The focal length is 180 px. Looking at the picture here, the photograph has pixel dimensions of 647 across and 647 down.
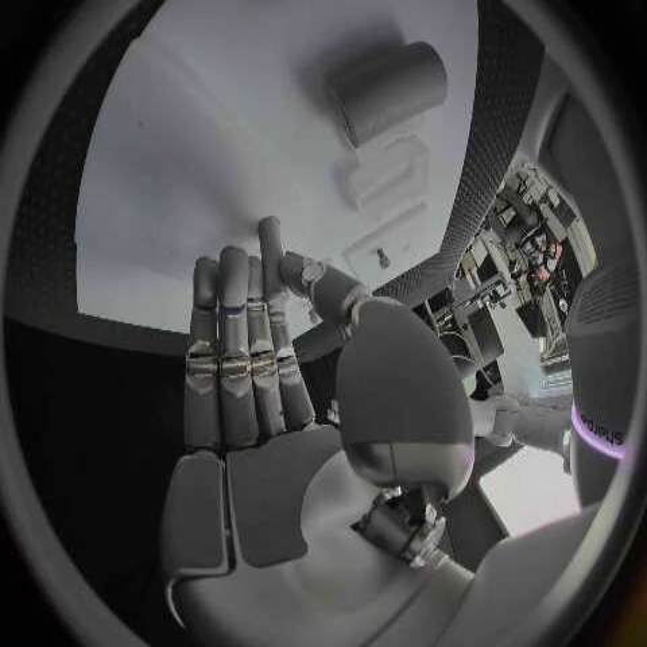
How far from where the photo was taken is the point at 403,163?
11.0 cm

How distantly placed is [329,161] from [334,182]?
1.8 cm

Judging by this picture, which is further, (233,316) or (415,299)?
(415,299)

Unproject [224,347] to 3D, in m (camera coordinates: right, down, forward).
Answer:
(-0.046, 0.010, 0.081)

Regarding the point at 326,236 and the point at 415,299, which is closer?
the point at 326,236

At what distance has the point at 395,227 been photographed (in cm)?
18.4

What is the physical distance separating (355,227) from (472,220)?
0.259 metres

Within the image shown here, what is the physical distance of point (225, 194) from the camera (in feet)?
0.328

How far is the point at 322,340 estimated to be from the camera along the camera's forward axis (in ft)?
1.818

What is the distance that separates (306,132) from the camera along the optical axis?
0.087 m

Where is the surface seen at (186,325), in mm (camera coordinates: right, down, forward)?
(-172, 4, 200)

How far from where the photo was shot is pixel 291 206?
0.431 feet

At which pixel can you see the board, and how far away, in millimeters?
(189, 163), 72 millimeters

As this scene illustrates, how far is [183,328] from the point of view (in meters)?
0.202

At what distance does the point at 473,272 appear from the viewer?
115.2 centimetres

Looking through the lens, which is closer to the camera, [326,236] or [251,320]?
[251,320]

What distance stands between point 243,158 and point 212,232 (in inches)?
2.11

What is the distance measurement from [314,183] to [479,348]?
1.344 m
